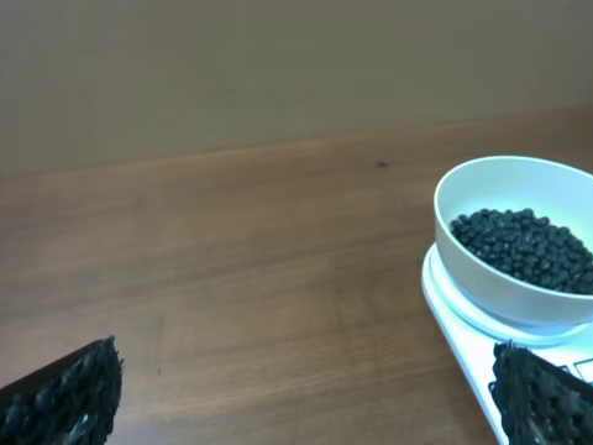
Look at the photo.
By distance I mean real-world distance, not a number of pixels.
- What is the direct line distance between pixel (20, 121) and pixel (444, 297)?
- roughly 0.545 meters
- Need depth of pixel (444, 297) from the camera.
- The depth is 0.341 meters.
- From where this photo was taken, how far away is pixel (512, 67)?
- I'd say 0.585 meters.
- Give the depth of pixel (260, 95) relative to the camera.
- Roughly 0.550 meters from the viewpoint.
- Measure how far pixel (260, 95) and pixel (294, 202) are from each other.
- Somewhere around 0.165 meters.
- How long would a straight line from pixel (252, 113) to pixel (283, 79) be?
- It comes to 0.063 meters.
